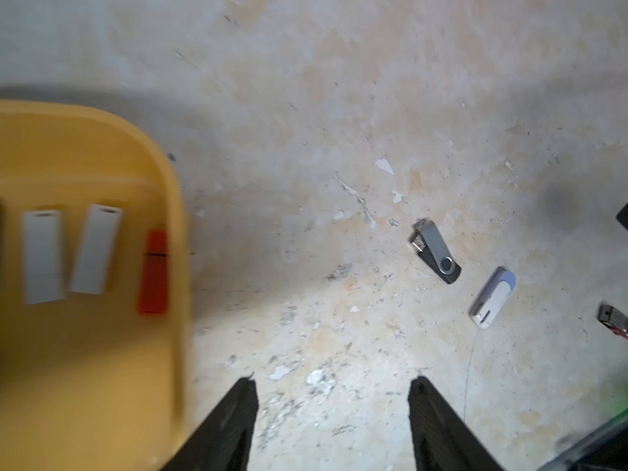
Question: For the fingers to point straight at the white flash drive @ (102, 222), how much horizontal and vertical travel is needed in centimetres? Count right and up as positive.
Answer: (-16.4, +1.4)

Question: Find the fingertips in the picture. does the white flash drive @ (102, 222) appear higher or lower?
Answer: higher

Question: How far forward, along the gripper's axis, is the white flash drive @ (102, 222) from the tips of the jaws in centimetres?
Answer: 10.8

